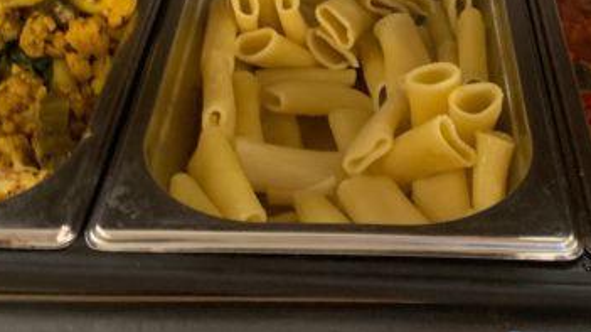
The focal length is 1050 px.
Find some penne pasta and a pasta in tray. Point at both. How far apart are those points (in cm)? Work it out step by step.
Penne pasta: at (218, 68), depth ~ 45.2 cm
Pasta in tray: at (347, 91), depth ~ 47.0 cm
Offset in the image plane ~ 5.7 cm
Depth offset = 47.0 - 45.2 = 1.8 cm
Total distance = sqrt(offset in the image plane**2 + depth offset**2) = sqrt(5.7**2 + 1.8**2) = 6.0 cm
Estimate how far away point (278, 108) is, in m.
0.465
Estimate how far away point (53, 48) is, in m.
0.446
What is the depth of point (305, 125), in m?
0.477
